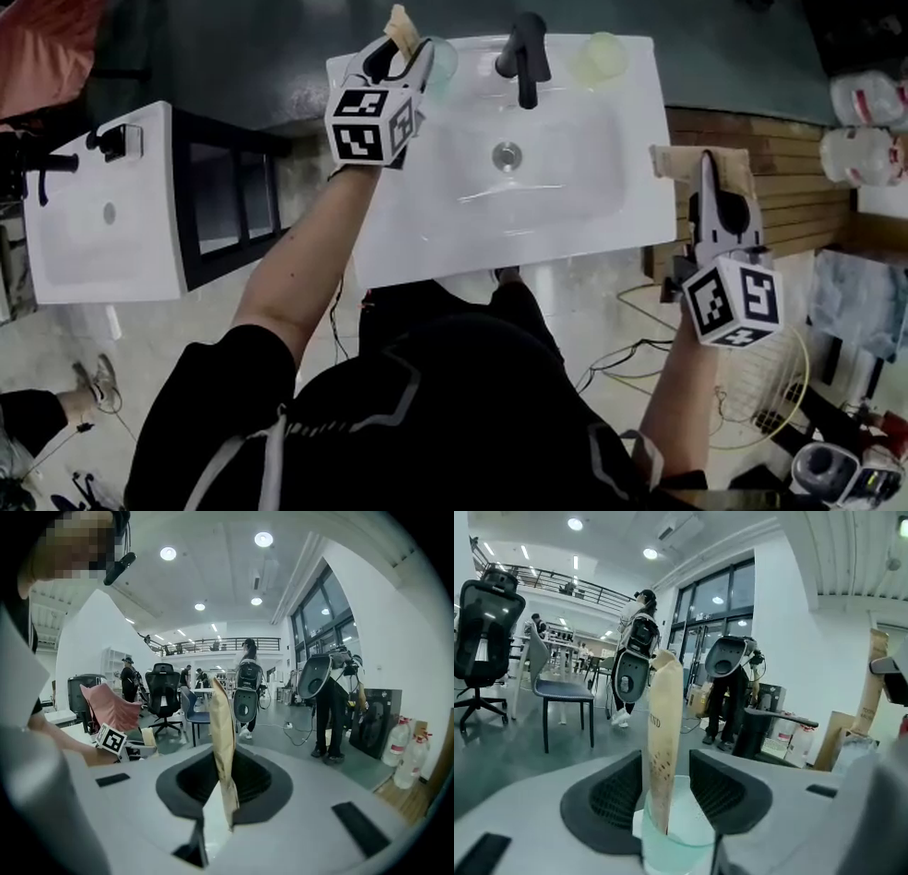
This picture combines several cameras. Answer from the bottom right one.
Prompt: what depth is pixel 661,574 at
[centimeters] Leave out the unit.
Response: 477.6

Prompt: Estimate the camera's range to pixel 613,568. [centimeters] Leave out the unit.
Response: 399.5

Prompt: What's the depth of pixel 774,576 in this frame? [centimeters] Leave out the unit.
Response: 218.3

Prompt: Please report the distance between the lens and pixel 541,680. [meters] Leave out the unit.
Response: 0.715

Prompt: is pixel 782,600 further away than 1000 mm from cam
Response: Yes.

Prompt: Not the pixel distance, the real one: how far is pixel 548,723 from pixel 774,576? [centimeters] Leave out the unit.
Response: 447.7

